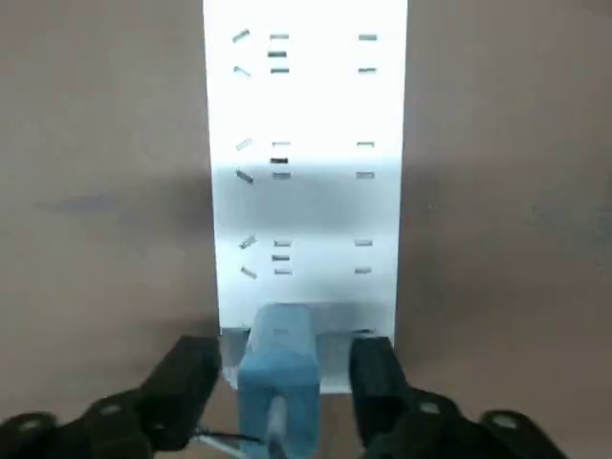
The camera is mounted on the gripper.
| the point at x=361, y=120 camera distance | 0.15 meters |
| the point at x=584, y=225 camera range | 0.18 meters |
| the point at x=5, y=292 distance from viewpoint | 0.18 meters |
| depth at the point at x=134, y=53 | 0.16 meters |
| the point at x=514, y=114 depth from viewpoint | 0.17 meters |
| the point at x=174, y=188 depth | 0.17 meters |
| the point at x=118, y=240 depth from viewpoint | 0.18 meters |
